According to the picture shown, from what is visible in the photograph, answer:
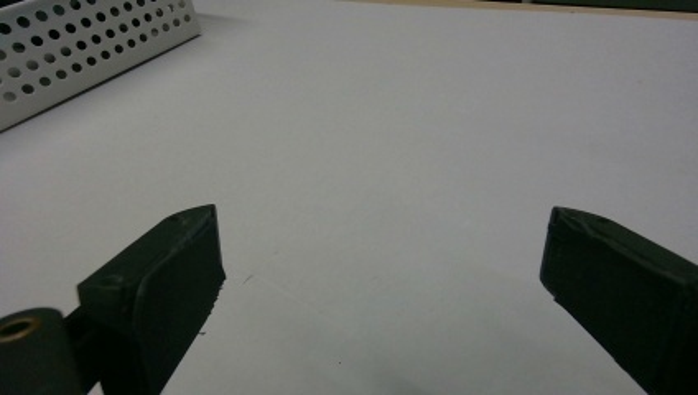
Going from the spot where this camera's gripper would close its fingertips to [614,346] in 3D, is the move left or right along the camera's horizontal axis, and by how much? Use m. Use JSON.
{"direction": "right", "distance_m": 0.048}

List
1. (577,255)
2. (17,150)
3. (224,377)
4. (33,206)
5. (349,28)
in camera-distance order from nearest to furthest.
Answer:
(577,255) → (224,377) → (33,206) → (17,150) → (349,28)

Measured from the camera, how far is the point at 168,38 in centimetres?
39.6

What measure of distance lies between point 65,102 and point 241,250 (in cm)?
29.2

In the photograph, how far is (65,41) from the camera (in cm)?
32.4

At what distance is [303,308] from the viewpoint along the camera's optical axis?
0.528 feet

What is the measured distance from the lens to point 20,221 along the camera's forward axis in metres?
0.23

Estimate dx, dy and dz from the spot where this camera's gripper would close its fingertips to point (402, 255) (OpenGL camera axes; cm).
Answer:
(1.8, -2.2, -6.3)

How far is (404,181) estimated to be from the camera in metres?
0.21

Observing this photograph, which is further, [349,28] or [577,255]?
[349,28]

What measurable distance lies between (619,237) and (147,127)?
318 mm

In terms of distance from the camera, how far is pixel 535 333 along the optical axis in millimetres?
142

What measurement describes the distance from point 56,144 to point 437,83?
1.032 feet

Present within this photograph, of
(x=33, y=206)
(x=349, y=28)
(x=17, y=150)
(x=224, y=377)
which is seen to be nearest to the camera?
(x=224, y=377)

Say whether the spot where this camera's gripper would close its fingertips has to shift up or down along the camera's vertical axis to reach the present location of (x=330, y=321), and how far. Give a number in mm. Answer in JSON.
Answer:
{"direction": "down", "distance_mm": 48}

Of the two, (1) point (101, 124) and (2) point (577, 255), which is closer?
(2) point (577, 255)

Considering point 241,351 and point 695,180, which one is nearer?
point 241,351

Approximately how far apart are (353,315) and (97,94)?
348 millimetres

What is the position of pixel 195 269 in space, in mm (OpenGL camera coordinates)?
(-32, -15, -74)

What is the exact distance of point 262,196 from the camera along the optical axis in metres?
0.22

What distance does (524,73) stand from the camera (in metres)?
0.28

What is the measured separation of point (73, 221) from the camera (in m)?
0.22

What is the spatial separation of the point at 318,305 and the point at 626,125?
22.1cm

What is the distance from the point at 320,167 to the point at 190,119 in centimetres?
13.7

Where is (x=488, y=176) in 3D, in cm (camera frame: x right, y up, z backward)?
(8.1, 1.2, -20.7)

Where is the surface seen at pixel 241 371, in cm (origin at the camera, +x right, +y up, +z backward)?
(-4.3, -7.1, -14.4)

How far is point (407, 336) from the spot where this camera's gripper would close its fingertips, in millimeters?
63
